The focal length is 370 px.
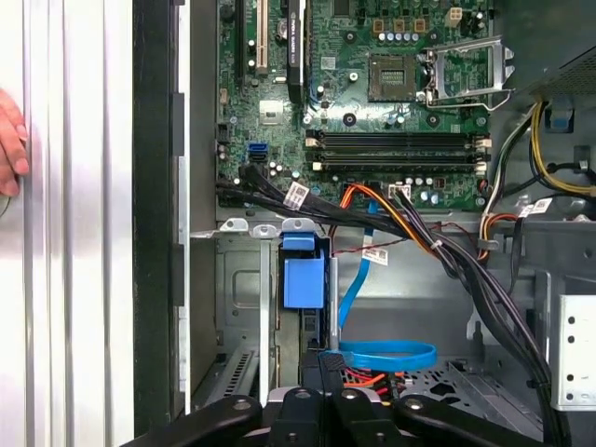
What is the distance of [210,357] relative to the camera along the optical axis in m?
0.318

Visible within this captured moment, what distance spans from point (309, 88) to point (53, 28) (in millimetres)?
264

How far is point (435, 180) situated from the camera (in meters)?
0.327

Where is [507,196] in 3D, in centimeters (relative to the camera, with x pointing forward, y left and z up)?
(33.9, -19.6, 2.9)

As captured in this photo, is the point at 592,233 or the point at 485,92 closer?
the point at 592,233

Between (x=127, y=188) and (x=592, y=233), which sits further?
(x=127, y=188)

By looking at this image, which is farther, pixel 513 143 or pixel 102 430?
pixel 102 430

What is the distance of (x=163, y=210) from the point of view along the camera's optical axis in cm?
18.1

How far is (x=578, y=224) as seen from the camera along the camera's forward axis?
0.709ft

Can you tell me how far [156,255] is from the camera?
0.596 feet

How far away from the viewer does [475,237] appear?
1.106ft

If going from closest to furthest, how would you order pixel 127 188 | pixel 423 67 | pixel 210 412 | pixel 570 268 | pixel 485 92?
1. pixel 210 412
2. pixel 570 268
3. pixel 485 92
4. pixel 423 67
5. pixel 127 188

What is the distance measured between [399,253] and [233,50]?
0.798 ft

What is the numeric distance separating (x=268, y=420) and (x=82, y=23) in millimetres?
413

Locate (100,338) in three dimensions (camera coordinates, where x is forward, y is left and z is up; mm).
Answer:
(364, 194, -110)

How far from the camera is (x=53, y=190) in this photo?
1.191 feet

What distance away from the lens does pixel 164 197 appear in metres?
0.181

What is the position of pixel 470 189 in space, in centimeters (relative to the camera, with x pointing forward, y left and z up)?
(33.3, -15.8, 3.5)

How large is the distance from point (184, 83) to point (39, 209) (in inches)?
10.70

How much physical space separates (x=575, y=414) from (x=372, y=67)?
29.6 cm

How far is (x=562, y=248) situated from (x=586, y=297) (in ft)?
0.185

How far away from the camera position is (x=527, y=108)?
33.3 centimetres

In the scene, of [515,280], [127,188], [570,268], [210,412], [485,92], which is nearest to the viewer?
[210,412]
